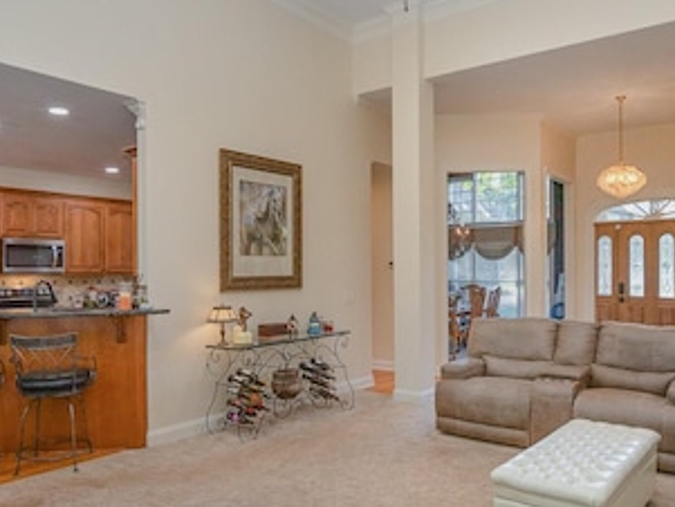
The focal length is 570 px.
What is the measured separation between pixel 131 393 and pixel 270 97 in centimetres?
306

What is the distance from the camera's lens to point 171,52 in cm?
484

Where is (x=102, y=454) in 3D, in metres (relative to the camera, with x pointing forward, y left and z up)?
(4.25, 1.79, -1.54)

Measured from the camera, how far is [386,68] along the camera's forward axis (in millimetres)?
6482

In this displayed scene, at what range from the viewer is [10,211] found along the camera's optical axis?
7568mm

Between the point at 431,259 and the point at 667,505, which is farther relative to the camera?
the point at 431,259

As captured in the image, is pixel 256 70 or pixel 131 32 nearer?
pixel 131 32

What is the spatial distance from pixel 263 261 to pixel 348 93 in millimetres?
2402

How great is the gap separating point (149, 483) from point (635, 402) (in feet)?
10.9

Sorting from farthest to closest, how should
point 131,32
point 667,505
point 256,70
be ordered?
point 256,70 > point 131,32 > point 667,505

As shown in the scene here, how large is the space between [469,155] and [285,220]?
10.7 ft

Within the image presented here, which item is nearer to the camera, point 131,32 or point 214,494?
point 214,494

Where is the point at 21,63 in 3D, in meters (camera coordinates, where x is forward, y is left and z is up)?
(3.90, 2.12, 1.25)

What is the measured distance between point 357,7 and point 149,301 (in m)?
3.78

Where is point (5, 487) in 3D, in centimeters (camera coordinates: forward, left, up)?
(354, 211, -150)

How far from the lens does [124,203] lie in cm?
893

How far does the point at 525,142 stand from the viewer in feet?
25.0

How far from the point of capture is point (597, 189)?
8.79 metres

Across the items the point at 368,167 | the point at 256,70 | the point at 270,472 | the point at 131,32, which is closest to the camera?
the point at 270,472

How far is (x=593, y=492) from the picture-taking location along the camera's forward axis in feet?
7.63

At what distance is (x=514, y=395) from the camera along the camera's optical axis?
4.36m

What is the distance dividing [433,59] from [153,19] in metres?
2.87

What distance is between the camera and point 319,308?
617 centimetres
